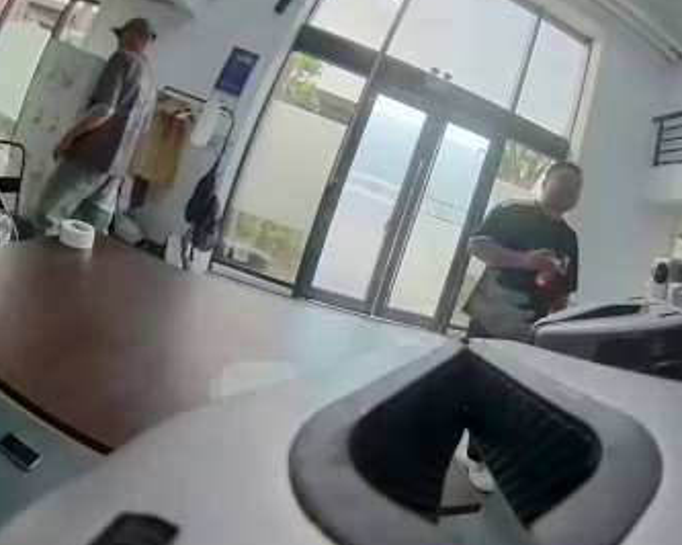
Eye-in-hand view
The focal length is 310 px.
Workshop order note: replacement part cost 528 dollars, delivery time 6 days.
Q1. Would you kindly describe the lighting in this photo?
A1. Bright daylight comes in through the large windows and glass doors, leaving some of the glass looking washed out.

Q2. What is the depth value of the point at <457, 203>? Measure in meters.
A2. around 3.15 meters

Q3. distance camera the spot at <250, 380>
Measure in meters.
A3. around 0.72 meters

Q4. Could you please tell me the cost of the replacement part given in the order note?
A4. The replacement part cost 528 dollars.

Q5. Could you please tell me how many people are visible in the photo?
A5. Two people

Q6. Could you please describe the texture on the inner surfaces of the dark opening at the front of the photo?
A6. Ridged, with fine parallel lines

